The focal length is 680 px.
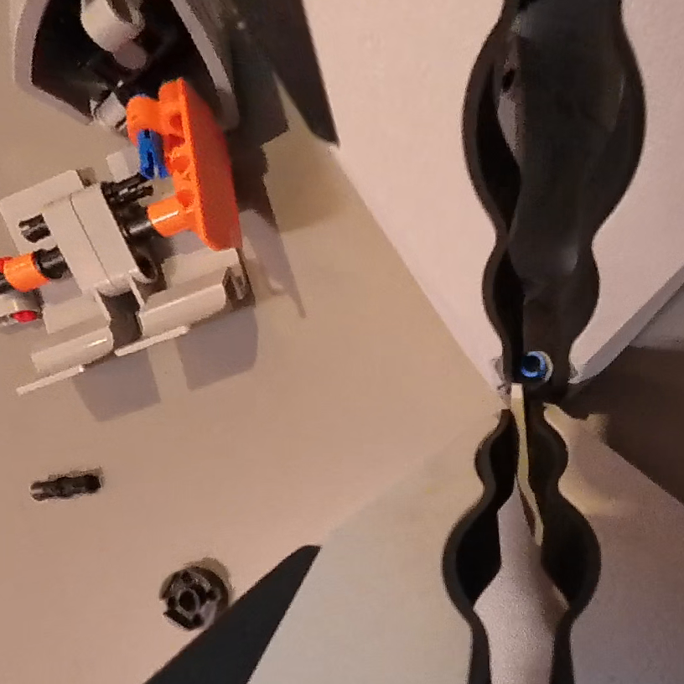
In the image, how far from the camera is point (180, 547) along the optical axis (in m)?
0.186

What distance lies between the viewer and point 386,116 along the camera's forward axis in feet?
0.327

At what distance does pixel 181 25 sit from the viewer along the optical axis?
0.536ft

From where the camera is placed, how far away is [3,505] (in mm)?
208

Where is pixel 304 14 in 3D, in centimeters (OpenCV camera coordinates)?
(-0.2, -3.7, 9.5)

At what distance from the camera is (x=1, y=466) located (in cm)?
20.9

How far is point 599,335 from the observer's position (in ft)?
0.374

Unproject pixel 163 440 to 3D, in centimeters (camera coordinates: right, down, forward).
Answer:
(-4.2, 2.8, 19.0)

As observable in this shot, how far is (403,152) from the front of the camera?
0.103 meters

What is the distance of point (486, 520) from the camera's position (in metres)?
0.096

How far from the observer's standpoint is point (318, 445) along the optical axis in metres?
0.173
